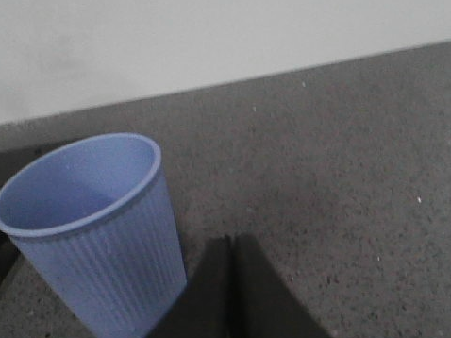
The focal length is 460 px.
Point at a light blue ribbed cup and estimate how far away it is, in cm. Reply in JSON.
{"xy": [95, 254], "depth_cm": 20.0}
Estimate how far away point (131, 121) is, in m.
0.534
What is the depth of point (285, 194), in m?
0.354
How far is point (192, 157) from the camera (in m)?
0.438
